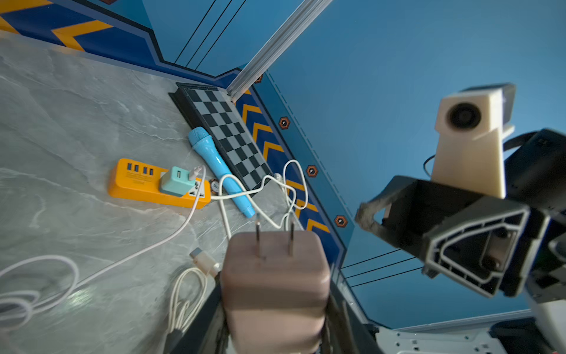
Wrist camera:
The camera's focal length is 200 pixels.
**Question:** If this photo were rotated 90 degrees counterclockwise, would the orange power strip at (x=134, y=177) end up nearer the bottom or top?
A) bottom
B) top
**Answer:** A)

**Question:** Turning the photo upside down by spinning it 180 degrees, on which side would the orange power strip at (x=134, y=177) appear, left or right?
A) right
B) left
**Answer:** A)

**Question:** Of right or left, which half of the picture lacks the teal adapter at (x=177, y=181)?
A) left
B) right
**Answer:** B)

